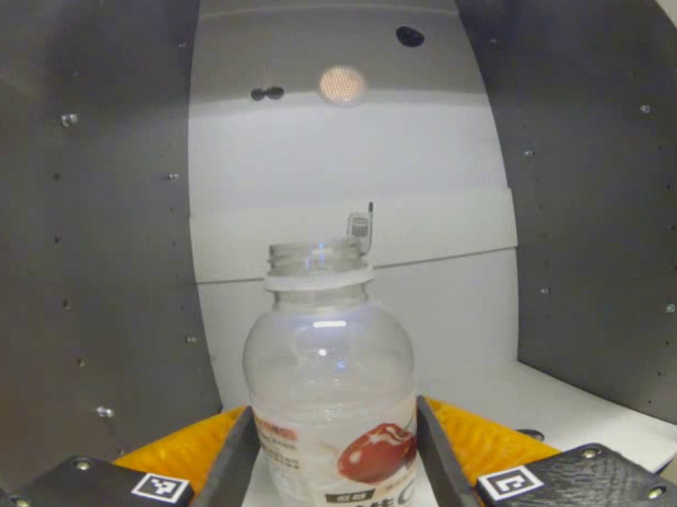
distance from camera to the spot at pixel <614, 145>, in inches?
about 8.2 in
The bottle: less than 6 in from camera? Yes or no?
yes
